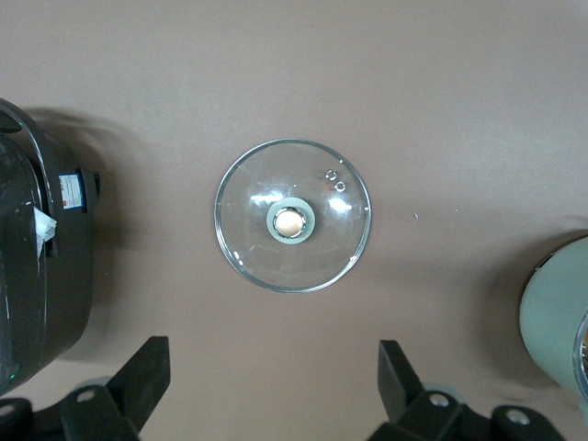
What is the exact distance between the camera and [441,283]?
1.849 feet

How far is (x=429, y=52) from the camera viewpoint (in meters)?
0.51

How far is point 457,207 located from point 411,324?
202 millimetres

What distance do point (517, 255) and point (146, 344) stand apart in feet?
1.88

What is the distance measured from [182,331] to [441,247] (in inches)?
17.54

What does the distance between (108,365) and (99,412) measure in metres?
0.62

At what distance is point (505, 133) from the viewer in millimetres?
521

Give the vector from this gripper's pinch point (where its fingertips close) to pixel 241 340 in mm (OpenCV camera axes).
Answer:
(-83, 133, 433)

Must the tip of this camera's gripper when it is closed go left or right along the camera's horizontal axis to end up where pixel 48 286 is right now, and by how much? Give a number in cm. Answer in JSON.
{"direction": "left", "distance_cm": 29.6}

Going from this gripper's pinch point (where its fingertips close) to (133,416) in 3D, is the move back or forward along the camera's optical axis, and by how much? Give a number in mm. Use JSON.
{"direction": "back", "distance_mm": 43}

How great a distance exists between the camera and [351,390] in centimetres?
60.2

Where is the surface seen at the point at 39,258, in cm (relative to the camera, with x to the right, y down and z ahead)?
(-30.7, 4.1, 41.9)

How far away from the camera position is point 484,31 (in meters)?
0.50

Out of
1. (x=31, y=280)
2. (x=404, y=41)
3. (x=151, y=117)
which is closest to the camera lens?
(x=31, y=280)

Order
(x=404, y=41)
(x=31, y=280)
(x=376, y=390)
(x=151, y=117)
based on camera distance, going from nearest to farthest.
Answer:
(x=31, y=280) < (x=404, y=41) < (x=151, y=117) < (x=376, y=390)

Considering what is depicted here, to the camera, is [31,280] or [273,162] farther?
[273,162]

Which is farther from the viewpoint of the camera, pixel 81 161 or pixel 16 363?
pixel 81 161

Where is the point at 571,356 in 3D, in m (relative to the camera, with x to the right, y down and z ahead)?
(0.341, 0.164, 0.439)

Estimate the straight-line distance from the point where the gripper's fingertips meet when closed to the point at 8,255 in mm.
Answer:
392

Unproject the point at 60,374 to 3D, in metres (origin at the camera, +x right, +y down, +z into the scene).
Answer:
(-0.420, 0.266, 0.625)

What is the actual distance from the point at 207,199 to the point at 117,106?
0.20 m

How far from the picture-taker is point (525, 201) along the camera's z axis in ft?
1.76

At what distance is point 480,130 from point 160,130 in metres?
0.48

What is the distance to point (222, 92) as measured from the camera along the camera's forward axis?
0.53 metres

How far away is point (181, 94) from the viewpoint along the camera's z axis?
534 millimetres

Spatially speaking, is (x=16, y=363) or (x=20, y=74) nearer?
(x=16, y=363)

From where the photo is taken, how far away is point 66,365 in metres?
0.62
